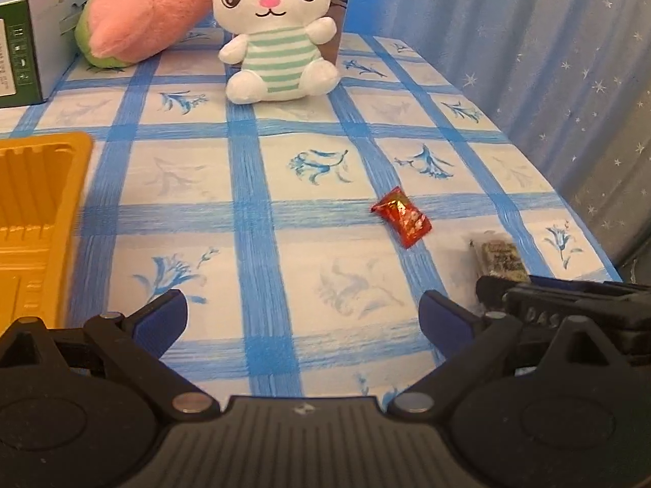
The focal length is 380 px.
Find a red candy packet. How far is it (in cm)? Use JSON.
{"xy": [393, 207], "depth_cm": 29.3}
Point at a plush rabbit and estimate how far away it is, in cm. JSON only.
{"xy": [272, 1], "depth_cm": 32.9}
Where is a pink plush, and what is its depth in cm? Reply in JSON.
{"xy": [142, 6], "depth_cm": 36.1}
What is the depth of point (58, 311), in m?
0.140
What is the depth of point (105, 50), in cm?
34.6
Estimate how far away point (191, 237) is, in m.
0.259
